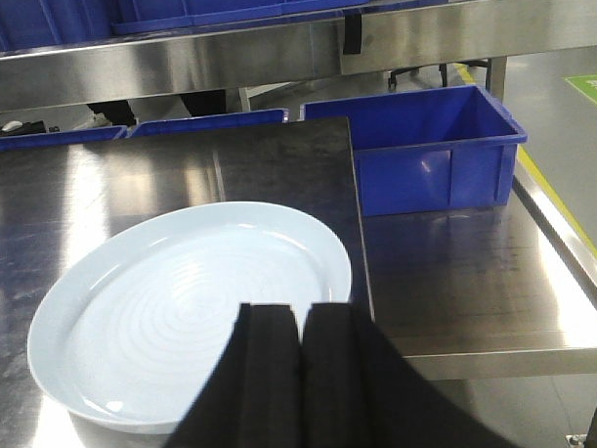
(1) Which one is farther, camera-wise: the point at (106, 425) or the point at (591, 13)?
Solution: point at (591, 13)
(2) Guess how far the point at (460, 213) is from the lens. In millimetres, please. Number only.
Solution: 1112
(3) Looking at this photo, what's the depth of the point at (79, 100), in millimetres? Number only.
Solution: 559
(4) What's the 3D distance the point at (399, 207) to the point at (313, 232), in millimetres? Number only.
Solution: 843
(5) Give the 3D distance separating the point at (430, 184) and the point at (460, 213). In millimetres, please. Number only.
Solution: 99
